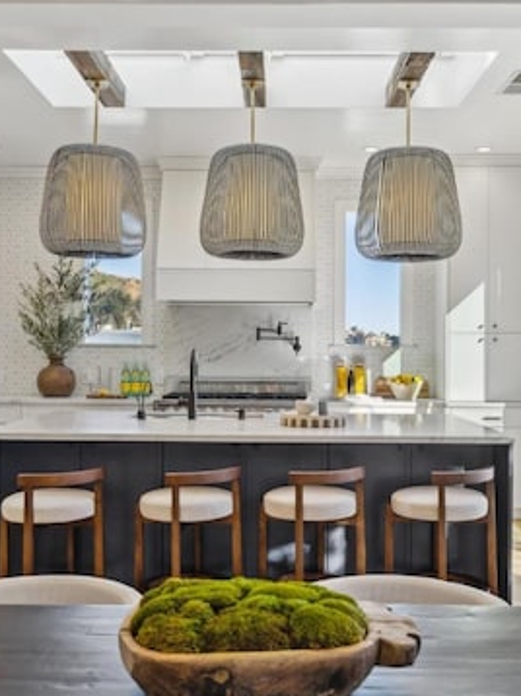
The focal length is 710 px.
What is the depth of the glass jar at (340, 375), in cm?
575.8
